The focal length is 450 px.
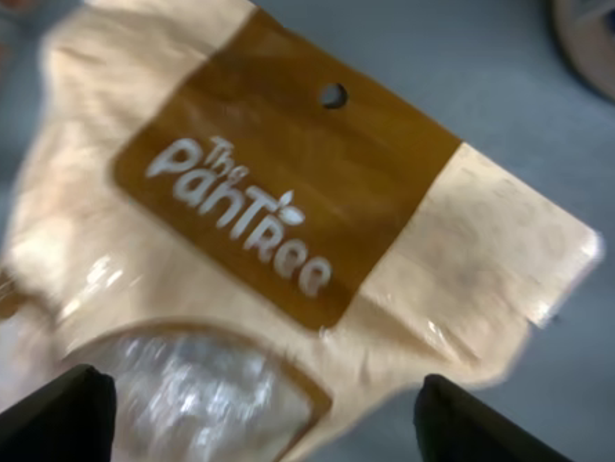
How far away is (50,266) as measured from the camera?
0.130 meters

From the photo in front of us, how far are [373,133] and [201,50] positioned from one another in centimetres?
5.5

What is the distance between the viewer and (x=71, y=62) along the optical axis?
128mm

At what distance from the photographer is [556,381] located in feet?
0.456

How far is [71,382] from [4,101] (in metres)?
0.099

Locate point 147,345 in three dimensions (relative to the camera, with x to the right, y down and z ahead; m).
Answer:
(-0.048, 0.034, 0.130)

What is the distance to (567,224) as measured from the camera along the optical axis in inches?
4.98

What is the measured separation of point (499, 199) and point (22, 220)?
14.1cm

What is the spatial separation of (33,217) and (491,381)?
148 mm

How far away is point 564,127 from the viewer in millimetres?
127

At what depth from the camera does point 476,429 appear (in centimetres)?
7.4

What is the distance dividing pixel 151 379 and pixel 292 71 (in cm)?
10.0

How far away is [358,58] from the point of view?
0.429ft

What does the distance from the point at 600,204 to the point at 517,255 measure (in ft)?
0.085

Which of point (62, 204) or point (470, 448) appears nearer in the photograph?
point (470, 448)

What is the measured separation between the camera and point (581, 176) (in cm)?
12.8

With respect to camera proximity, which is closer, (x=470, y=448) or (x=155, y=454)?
(x=470, y=448)

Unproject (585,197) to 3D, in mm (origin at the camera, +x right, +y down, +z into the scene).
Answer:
(75, -9, 129)

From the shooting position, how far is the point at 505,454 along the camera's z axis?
0.216 feet

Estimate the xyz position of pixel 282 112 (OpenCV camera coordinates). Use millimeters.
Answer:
(-7, -33, 126)
